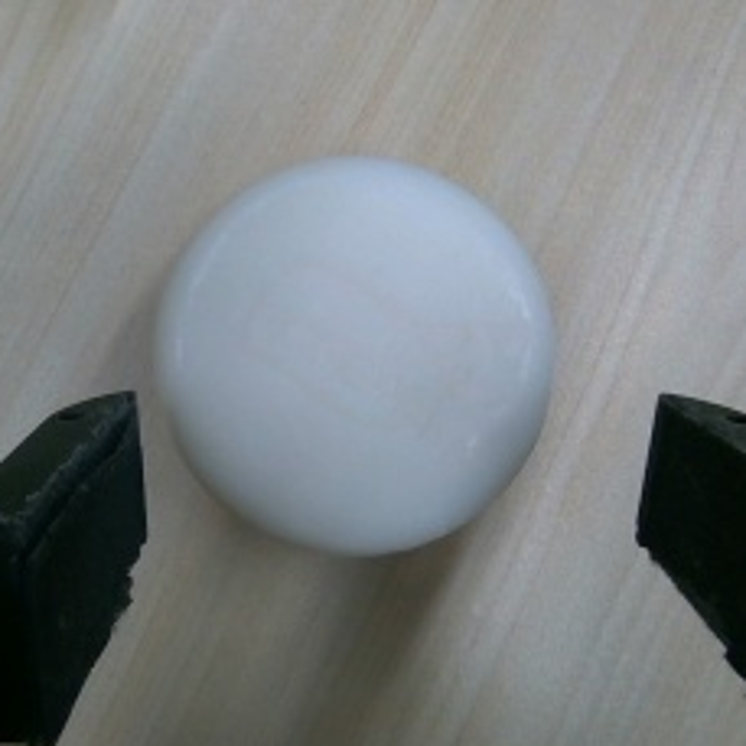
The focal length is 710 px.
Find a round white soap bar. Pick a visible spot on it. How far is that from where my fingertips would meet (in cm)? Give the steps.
Where the fingertips would meet: at (392, 438), depth ≈ 11.4 cm
Round white soap bar: at (353, 350), depth ≈ 10.8 cm
Ahead = object depth - fingertip depth = 10.8 - 11.4 = -0.6 cm
Right of the fingertips ≈ -0.6 cm
Down from the fingertips ≈ -1.4 cm
Total distance = sqrt(ahead^2 + right^2 + down^2) = sqrt((-0.6)^2 + (-0.6)^2 + (-1.4)^2) = 1.6 cm
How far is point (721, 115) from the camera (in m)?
0.149
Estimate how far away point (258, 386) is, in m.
0.108
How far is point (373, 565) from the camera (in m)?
0.141
